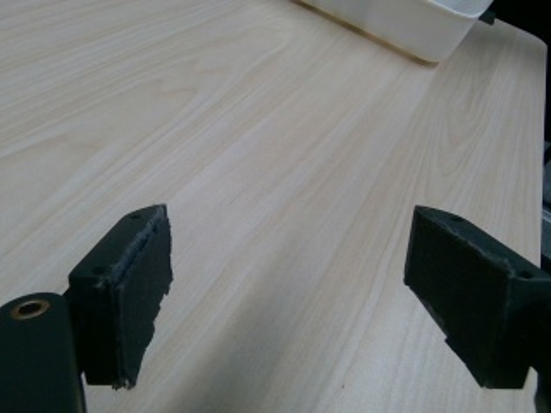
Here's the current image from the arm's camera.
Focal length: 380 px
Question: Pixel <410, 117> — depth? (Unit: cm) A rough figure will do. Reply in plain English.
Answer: The camera is separated from pixel <410, 117> by 29 centimeters.

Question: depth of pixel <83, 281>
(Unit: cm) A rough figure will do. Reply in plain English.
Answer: Pixel <83, 281> is at a depth of 6 centimeters.

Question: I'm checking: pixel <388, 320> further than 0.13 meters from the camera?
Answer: yes

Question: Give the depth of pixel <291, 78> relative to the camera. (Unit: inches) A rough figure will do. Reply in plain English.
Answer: Pixel <291, 78> lies at roughly 11 inches from the camera.

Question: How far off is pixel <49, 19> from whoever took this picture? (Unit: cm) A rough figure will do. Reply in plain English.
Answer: Relative to the camera, pixel <49, 19> sits at a depth of 25 centimeters.

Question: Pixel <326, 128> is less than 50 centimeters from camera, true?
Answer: yes

